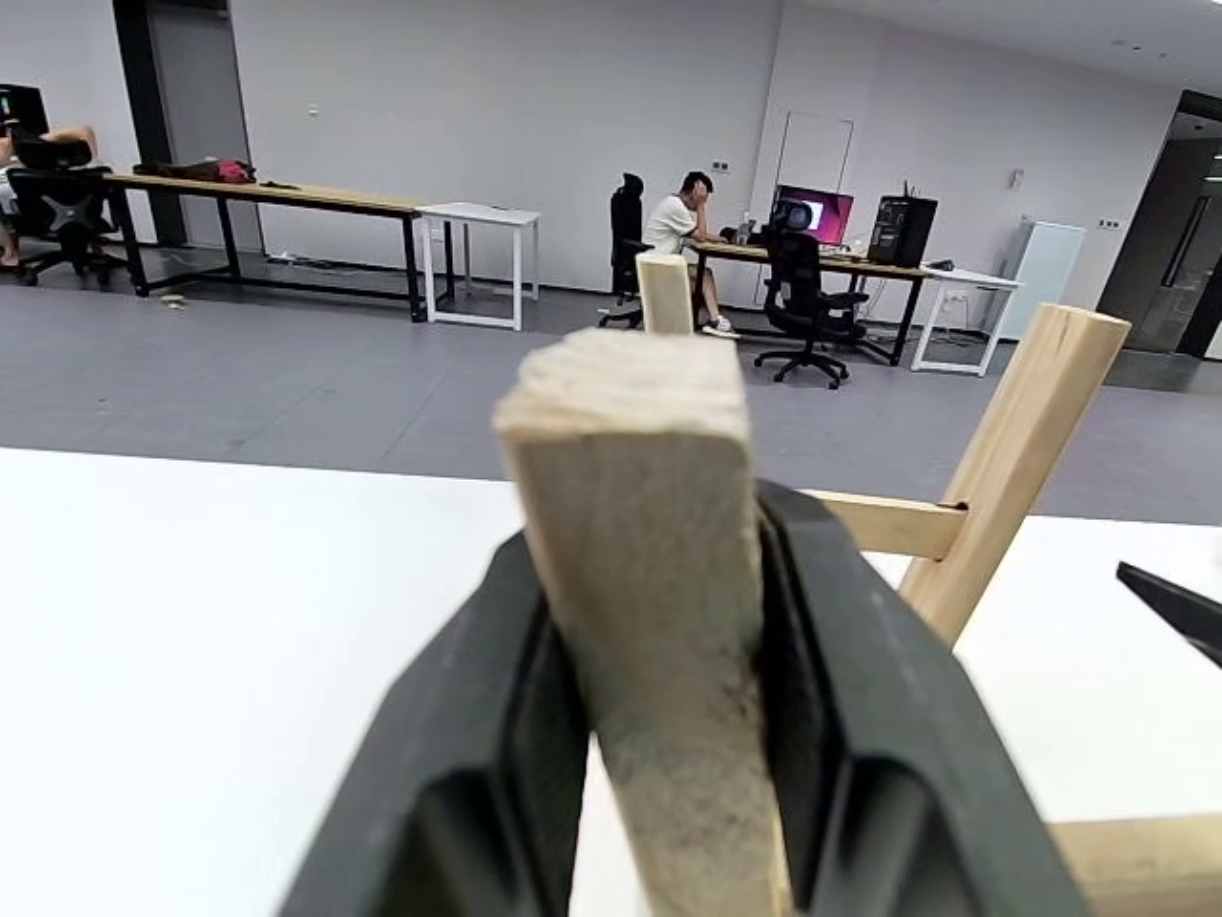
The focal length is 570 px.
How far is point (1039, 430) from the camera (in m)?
0.208
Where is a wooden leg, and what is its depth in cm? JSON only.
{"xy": [1062, 362], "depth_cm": 20.0}
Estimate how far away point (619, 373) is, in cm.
6.5
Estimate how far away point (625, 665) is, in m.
0.069
